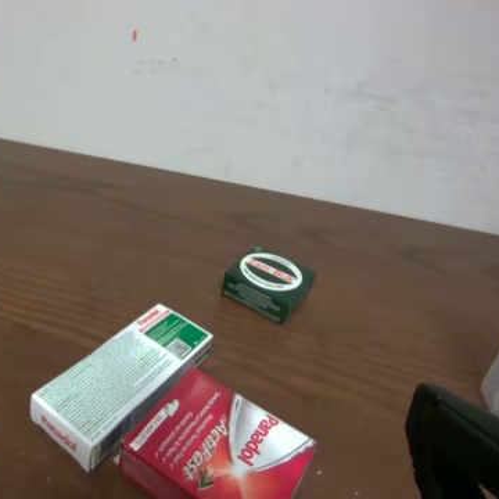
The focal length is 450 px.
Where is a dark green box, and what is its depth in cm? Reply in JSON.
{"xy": [268, 283], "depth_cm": 38.3}
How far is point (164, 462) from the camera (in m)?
0.232
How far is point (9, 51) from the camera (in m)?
0.594
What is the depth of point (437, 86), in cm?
50.3
